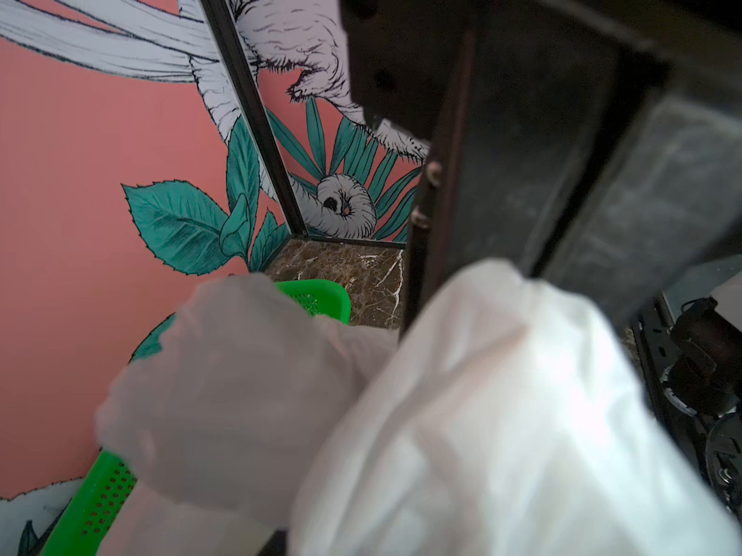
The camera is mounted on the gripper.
Prompt: Vertically, in the tool's frame, how far is it from the tool tip's line to the green basket @ [104, 491]?
A) 26.4 centimetres up
B) 26.4 centimetres down
Response: B

Prompt: What left-right shift would put the TCP in line with the green basket @ [104, 491]?
A) 31.4 centimetres left
B) 31.4 centimetres right
Response: A

Prompt: how far till the fingertips are even with the green basket @ [104, 491]
A) 6.7 centimetres
B) 13.7 centimetres
Response: B

